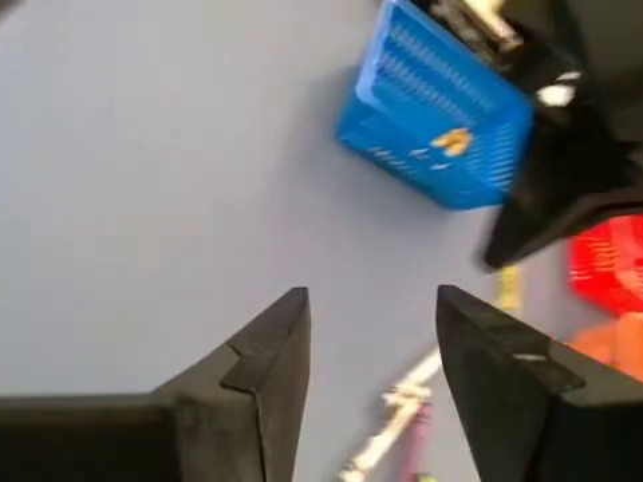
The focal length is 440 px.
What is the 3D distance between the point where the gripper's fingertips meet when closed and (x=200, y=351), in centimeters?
14.9

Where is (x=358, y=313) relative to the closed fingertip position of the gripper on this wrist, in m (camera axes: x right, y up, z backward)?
(0.012, -0.030, -0.180)

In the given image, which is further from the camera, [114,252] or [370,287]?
[370,287]

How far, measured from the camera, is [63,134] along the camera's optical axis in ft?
0.76

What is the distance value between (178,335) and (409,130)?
192mm

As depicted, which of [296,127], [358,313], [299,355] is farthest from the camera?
[296,127]

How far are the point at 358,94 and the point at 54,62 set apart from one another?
0.570ft

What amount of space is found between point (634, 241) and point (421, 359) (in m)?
0.34

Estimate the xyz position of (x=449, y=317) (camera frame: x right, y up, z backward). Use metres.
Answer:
(0.028, -0.017, -0.095)

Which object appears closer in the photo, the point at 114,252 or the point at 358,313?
the point at 114,252

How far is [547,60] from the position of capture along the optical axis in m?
0.42

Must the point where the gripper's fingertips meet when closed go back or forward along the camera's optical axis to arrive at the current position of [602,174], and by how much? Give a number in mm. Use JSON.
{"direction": "forward", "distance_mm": 60}

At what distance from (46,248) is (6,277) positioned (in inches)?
0.81

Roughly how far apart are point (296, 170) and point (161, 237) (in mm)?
104

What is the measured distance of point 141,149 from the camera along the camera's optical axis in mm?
249

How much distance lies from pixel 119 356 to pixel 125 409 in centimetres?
19.8

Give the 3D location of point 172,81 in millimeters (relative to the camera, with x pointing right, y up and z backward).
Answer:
(-93, 100, -273)

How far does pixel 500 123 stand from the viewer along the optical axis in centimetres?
37.7

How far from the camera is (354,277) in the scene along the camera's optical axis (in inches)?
11.68

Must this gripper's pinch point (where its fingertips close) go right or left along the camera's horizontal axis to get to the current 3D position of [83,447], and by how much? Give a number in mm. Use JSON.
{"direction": "left", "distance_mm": 32}

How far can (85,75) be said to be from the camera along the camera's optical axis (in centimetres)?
24.6

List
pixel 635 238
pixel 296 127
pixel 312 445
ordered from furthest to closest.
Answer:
pixel 635 238
pixel 296 127
pixel 312 445

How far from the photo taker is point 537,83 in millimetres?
434

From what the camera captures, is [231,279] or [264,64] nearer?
[231,279]

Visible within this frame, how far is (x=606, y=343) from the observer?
34.5cm

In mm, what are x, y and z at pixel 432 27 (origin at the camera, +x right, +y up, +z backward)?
(85, 165, -333)

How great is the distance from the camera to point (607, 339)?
0.35m
